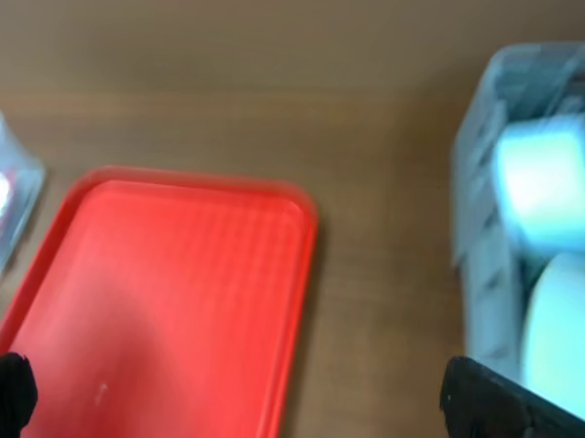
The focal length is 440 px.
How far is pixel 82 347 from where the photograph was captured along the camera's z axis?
0.408 m

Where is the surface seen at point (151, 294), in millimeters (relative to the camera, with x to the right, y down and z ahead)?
(-144, 78, 431)

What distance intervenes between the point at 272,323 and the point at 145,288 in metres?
0.137

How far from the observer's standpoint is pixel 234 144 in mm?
524

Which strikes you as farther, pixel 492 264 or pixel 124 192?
pixel 124 192

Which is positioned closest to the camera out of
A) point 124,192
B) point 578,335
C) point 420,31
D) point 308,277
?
point 578,335

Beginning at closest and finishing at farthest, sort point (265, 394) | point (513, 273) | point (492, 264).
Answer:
point (513, 273)
point (492, 264)
point (265, 394)

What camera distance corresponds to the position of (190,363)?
39.3 cm

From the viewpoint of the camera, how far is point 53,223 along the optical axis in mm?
472

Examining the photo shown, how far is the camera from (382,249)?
43.6 cm

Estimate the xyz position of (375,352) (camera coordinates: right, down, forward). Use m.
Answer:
(0.070, 0.115, 0.388)

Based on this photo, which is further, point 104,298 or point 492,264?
point 104,298

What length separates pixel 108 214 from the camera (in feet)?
1.598

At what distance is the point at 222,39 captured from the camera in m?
0.499

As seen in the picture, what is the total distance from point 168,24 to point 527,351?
464 mm

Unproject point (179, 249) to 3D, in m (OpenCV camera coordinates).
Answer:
(-0.121, 0.032, 0.454)

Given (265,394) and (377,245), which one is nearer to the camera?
(265,394)

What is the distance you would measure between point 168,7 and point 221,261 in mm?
287

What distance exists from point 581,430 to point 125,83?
61.6 cm

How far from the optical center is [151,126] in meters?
0.554

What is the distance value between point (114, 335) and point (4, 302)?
0.147 metres

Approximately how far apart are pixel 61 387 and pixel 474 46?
1.763 ft

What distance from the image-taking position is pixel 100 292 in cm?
43.8
